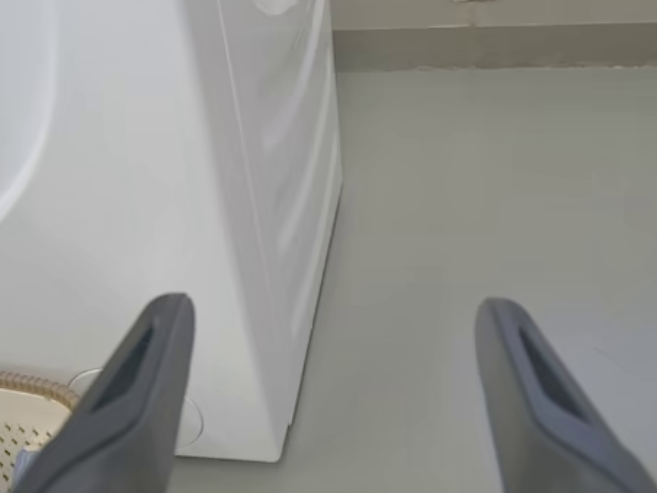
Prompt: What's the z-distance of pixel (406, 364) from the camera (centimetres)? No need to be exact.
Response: Roughly 67 centimeters.

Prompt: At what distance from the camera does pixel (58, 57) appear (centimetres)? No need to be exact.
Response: It's roughly 35 centimeters from the lens.

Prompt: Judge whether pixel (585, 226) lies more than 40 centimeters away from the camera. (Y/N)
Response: Y

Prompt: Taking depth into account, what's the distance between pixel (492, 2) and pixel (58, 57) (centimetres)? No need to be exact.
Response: It comes to 91 centimeters.

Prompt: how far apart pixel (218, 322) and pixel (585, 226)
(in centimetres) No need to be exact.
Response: Best guess: 49 centimeters.

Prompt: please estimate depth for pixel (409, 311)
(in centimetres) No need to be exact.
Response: 71 centimeters, roughly.

